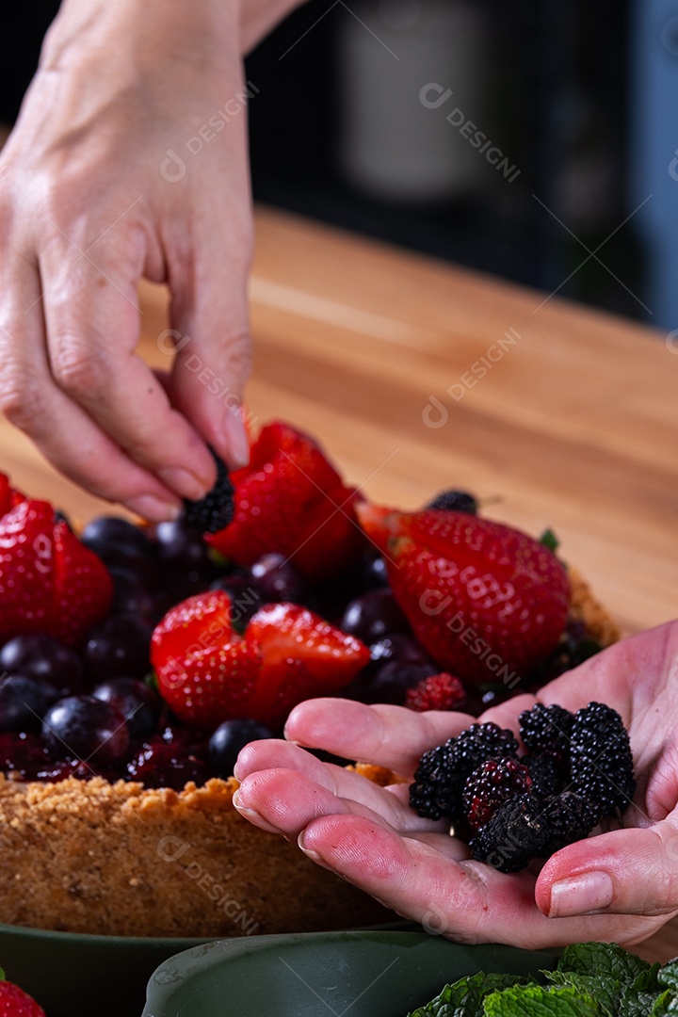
<question>What's the actual width across the blackberry near column 601, row 760 (cm)?</question>
<answer>approximately 1.4 centimetres</answer>
<question>Quick one: the pile of blackberry near column 527, row 782 or the blackberry near column 601, row 760, which is bigger?</question>
<answer>the pile of blackberry</answer>
<question>Give the true size of the red strawberry near column 248, row 660 along its longest axis. Report lengths in cm.</question>
<answer>approximately 5.6 centimetres</answer>
<question>How far from the pile of blackberry near column 527, row 782 is the red strawberry near column 248, row 660 (cm)?</question>
<answer>approximately 8.8 centimetres</answer>
